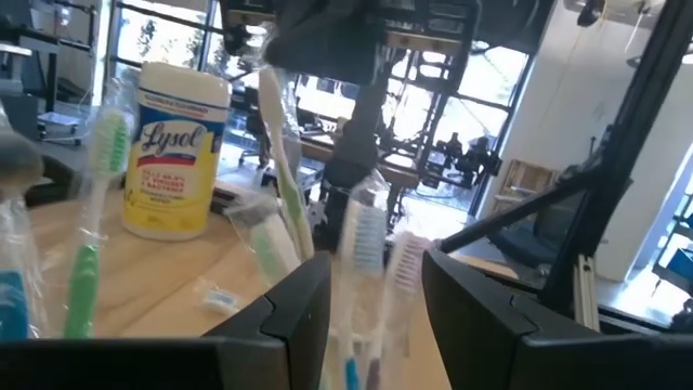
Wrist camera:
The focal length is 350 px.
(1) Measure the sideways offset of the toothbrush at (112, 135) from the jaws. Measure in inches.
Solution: left by 4.6in
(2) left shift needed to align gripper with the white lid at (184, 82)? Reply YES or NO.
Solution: YES
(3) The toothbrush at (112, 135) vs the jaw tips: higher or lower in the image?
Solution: higher
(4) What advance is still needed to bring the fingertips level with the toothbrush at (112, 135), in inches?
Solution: 2.3in
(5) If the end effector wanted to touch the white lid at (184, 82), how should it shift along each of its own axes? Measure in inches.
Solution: left by 7.9in, up by 1.7in, forward by 12.7in
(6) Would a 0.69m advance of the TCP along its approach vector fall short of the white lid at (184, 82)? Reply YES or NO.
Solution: NO
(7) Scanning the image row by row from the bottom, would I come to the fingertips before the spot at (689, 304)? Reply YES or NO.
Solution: NO
